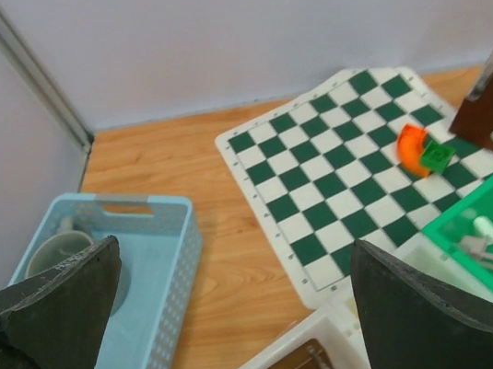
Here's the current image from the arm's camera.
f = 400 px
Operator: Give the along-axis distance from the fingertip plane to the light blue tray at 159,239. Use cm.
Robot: roughly 22.9 cm
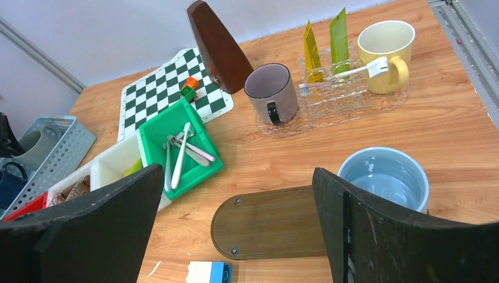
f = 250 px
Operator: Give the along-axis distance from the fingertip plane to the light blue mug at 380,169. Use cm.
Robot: roughly 9.5 cm
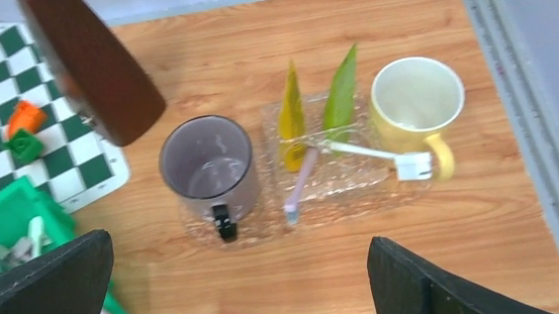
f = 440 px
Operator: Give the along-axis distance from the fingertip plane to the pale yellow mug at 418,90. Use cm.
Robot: roughly 27.2 cm
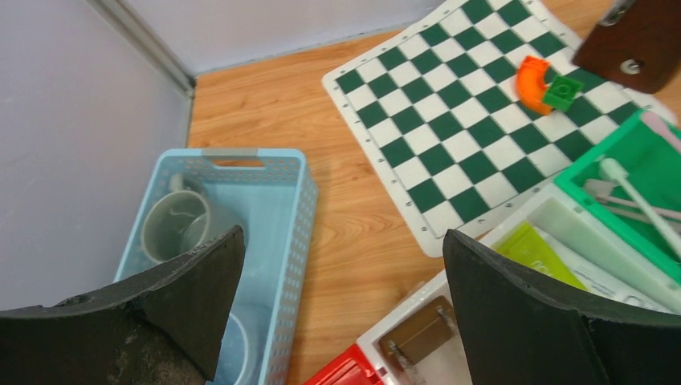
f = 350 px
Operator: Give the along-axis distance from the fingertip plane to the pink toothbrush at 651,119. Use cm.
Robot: roughly 18.6 cm
